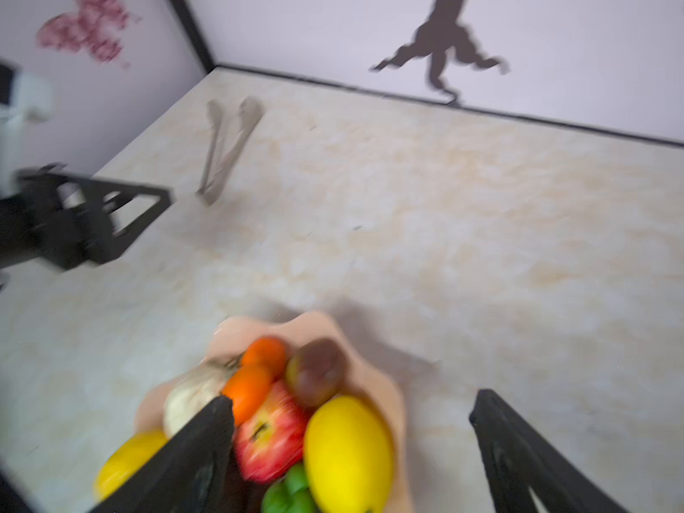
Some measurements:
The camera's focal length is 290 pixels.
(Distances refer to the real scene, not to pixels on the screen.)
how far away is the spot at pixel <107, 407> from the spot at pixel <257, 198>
About 31.2 cm.

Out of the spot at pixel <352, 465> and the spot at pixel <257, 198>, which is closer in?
The spot at pixel <352, 465>.

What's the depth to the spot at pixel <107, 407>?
About 35.0 cm.

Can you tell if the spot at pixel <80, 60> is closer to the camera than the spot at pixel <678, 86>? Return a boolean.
False

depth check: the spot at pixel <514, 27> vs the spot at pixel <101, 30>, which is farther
The spot at pixel <101, 30>.

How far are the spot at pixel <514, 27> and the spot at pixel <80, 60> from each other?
About 77.7 cm.

